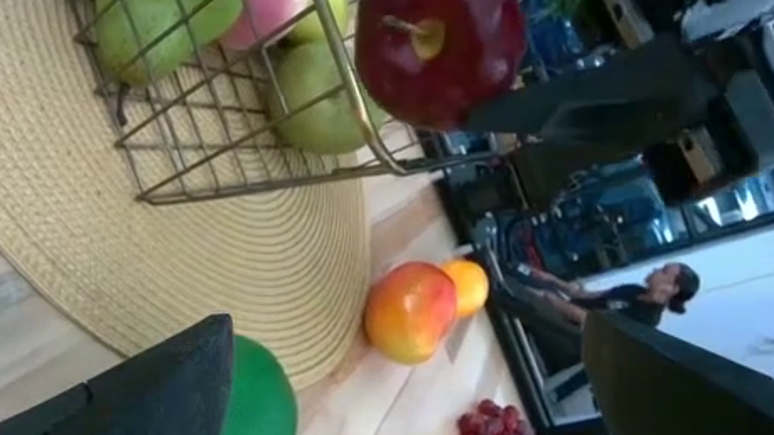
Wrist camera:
How wide do my fingers need to spread to hold the apple near (408, 321), in cm?
About 6.6 cm.
What depth does the camera see the basket near (176, 139) at, in cm?
About 28.2 cm.
Let me know the depth of the green pear near (145, 10). Measure in cm.
About 22.9 cm.
